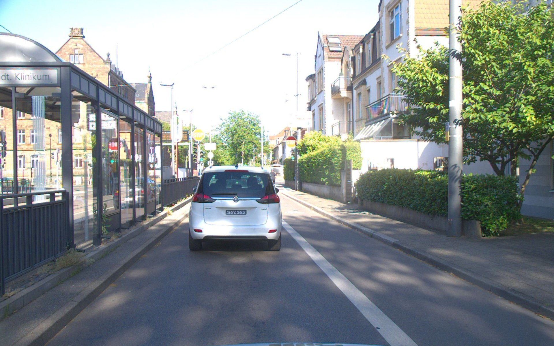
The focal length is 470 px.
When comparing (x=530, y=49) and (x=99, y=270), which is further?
(x=530, y=49)

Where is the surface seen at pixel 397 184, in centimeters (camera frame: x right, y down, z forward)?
(348, 41, 1397)

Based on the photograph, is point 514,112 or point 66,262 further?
point 514,112

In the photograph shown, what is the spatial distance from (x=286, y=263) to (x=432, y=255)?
261cm

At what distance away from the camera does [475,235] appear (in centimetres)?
978

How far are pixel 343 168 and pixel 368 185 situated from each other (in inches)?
175

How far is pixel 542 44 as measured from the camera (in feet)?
29.9

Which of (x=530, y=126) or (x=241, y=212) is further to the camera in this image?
(x=530, y=126)

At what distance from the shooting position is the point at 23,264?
5.15 meters

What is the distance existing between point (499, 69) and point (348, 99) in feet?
102

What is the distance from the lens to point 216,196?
829cm

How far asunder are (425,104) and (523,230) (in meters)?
4.09

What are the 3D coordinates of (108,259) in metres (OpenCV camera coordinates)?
(-2.77, 1.36, 7.45)

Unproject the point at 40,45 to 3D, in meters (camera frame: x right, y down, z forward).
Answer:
(-3.42, -1.68, 6.63)

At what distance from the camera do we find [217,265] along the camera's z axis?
7.85m

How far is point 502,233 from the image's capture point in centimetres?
998

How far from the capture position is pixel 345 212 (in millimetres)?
16865

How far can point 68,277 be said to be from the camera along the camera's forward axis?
6011 millimetres

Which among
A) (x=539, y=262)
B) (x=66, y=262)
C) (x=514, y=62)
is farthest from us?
(x=514, y=62)

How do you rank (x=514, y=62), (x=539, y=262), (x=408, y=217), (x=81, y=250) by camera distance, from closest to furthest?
(x=81, y=250), (x=539, y=262), (x=514, y=62), (x=408, y=217)

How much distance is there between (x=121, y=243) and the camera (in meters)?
8.64

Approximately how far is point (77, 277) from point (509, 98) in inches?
356

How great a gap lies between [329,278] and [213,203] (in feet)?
8.57
